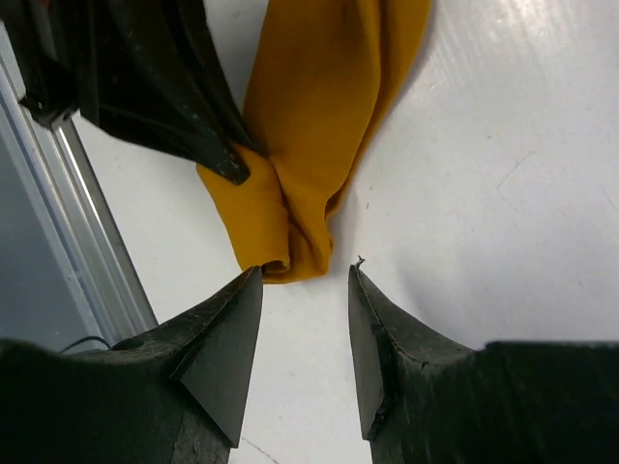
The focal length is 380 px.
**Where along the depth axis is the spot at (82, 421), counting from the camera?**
Estimated at 1.8 in.

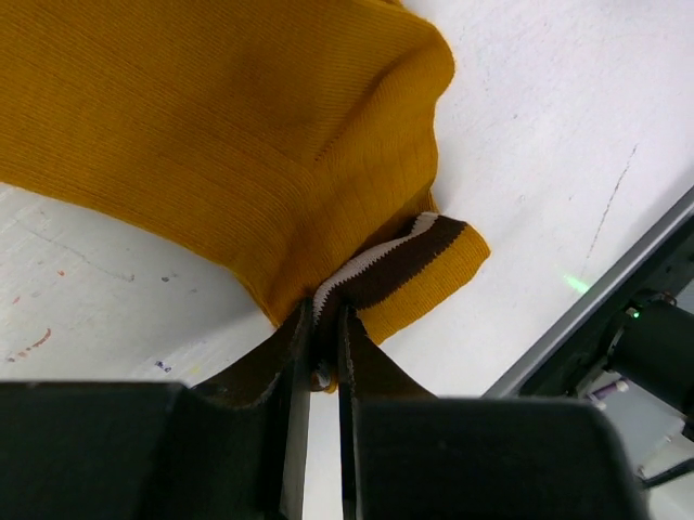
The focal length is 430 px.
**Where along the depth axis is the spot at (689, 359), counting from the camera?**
Estimated at 10.7 in.

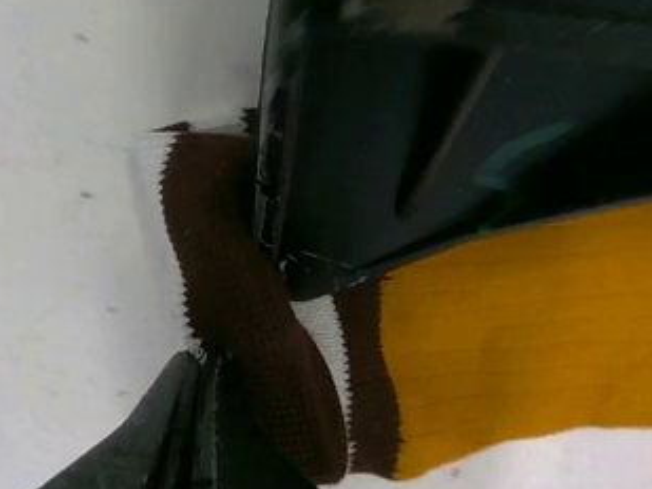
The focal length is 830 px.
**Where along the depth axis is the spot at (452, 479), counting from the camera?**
Estimated at 7.8 in.

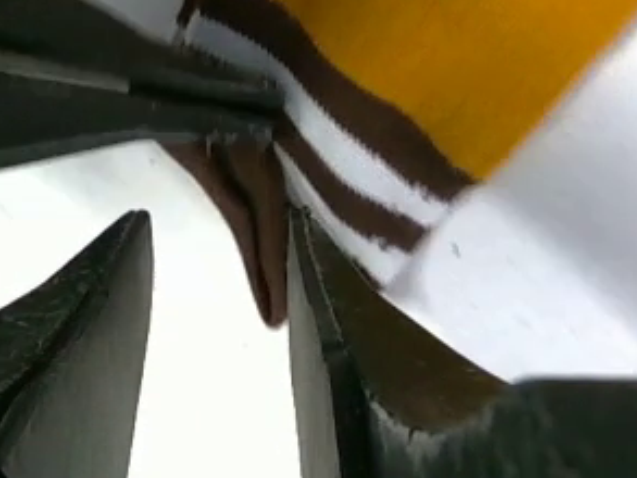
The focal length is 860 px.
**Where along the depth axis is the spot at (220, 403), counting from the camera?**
Estimated at 10.8 in.

